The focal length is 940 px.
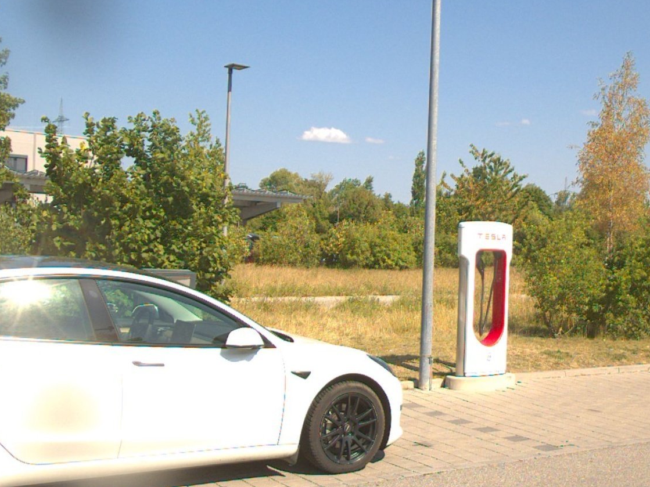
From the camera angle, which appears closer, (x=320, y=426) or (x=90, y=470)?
(x=90, y=470)

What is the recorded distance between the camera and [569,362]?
40.1ft

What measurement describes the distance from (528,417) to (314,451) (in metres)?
3.18

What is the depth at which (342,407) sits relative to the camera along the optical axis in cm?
680

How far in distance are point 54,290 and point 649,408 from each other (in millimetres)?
6466

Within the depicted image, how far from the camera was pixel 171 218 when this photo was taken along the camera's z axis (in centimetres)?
1105

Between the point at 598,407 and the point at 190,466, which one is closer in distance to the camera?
the point at 190,466

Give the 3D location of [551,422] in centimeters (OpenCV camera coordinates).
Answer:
(216, 163, 880)

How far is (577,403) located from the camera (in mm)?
9800

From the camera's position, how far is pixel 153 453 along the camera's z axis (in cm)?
601

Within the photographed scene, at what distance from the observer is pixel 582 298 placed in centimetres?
1423

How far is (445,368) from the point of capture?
11199mm

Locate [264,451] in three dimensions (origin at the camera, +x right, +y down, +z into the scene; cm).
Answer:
(-41, 135, 644)

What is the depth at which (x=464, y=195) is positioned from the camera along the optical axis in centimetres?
4057

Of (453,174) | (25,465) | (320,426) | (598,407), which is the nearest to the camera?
(25,465)

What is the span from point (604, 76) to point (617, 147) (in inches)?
182

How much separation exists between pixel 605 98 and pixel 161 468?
36.5 m

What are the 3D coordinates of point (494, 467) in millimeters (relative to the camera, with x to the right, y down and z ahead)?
(1269, 1609, 6955)

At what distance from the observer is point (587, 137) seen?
115 ft

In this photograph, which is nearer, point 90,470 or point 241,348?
point 90,470

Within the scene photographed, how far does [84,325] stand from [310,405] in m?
1.64

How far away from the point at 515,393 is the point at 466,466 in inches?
136

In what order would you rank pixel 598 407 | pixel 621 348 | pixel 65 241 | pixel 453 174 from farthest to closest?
pixel 453 174
pixel 621 348
pixel 65 241
pixel 598 407
